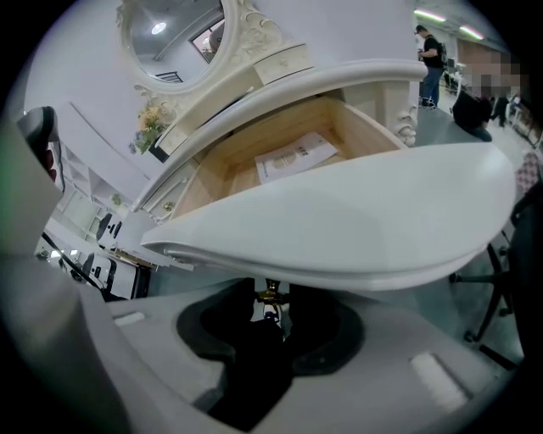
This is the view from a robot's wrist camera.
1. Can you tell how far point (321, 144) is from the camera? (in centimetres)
24.3 centimetres.
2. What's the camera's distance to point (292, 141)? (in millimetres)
289 millimetres.
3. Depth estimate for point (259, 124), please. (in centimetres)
25.6 centimetres.
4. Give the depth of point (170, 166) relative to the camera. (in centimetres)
25.1 centimetres.
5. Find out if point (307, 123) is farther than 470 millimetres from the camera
No.
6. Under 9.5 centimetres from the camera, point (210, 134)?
No.
